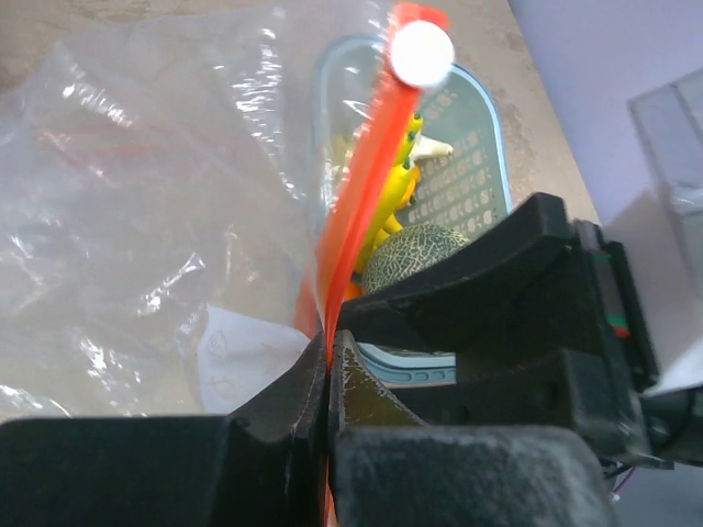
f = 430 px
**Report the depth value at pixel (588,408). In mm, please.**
107mm.

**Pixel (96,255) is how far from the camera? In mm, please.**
389mm.

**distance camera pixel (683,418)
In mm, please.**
144mm.

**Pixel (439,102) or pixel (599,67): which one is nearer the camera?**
Pixel (439,102).

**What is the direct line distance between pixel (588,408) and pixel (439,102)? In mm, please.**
400mm.

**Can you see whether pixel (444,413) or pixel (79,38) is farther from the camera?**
Pixel (79,38).

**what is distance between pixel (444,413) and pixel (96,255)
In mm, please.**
369mm.

